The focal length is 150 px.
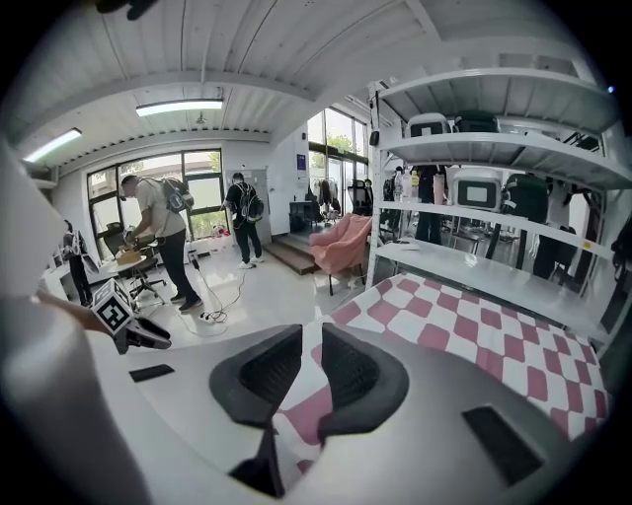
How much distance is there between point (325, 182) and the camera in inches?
172.14

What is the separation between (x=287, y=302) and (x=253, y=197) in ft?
5.00

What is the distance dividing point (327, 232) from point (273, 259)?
1.24m

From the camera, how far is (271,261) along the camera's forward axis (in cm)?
265.5

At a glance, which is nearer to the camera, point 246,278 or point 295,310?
point 295,310

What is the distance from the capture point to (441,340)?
23.0 centimetres

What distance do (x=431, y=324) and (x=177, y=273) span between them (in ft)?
6.35

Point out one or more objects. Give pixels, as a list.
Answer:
- tablecloth (464, 334)

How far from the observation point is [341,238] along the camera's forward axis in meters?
2.04

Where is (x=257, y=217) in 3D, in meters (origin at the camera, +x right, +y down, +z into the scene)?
(-0.838, -0.514, 2.095)

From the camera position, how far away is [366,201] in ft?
8.94

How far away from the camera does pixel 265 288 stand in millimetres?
1821

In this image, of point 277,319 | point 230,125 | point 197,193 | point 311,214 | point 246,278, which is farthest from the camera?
point 311,214

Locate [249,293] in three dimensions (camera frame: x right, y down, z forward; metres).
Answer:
(-0.790, 0.509, 1.707)

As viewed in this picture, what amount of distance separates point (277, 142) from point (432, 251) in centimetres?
387.6

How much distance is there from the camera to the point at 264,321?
1.28 meters

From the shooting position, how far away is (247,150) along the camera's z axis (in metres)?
2.97

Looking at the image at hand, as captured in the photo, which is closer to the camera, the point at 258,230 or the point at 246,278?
the point at 246,278
